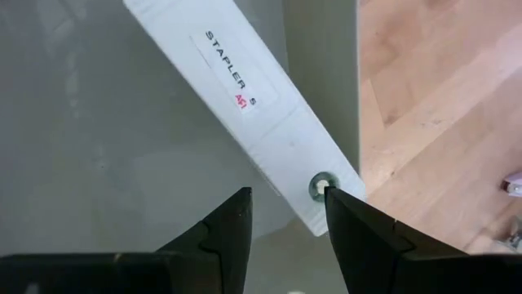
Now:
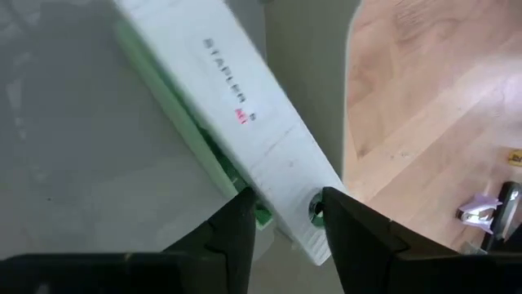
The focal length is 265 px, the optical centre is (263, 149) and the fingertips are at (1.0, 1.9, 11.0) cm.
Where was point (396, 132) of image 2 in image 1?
[427, 98]
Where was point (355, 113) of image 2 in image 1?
[380, 80]
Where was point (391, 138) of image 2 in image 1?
[421, 104]
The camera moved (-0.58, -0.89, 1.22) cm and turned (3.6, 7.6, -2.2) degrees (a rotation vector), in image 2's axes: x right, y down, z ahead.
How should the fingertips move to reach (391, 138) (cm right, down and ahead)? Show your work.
Same point in image 1: (421, 104)
Lens distortion: small, but the shift is too small to rely on once the turn is undone
Depth: about 22.8 cm
Right of the camera = (x - centre x) * depth / focal length = (391 - 263) * 22.8 / 265 = 11.0 cm
Down from the camera = (y - centre y) * depth / focal length = (138 - 149) * 22.8 / 265 = -0.9 cm
Offset = (right, down, depth) - fingertips = (11.0, -0.9, 22.8) - (1.0, 1.9, 11.0) = (10.0, -2.8, 11.8) cm
Between the fingers? no
